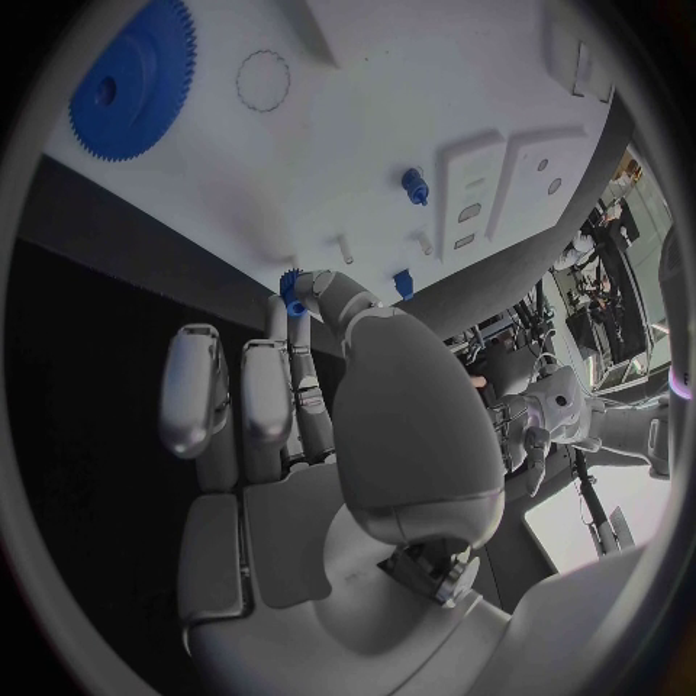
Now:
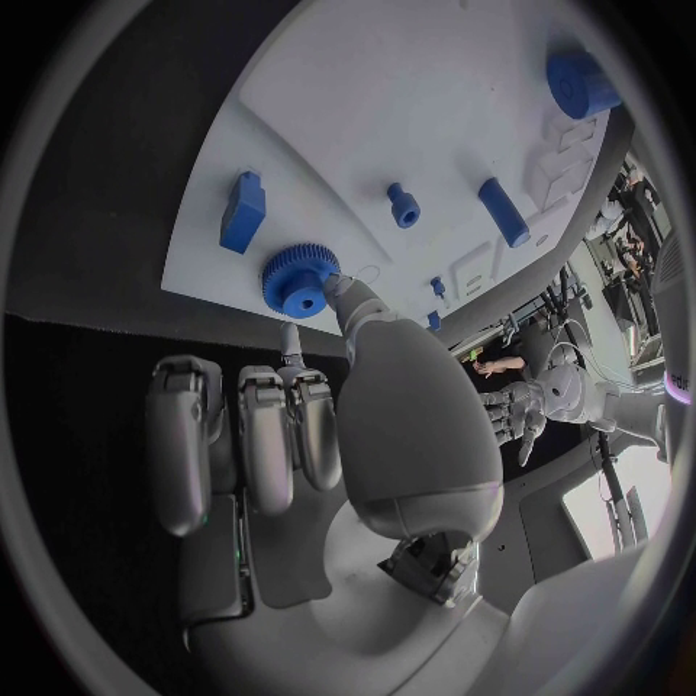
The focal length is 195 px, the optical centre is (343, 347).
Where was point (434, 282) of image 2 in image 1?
[409, 175]
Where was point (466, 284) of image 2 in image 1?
[457, 217]
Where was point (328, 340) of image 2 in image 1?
[224, 278]
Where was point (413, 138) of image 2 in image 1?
out of view
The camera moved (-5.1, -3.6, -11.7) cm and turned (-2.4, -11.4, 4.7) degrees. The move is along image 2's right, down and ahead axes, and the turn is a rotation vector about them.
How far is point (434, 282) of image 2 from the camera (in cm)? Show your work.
In image 1: (409, 175)
Lens distortion: too large to triangulate
Estimated depth ≈ 20.6 cm
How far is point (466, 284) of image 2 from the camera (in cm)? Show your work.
In image 1: (457, 217)
Lens distortion: too large to triangulate
Estimated depth ≈ 23.0 cm
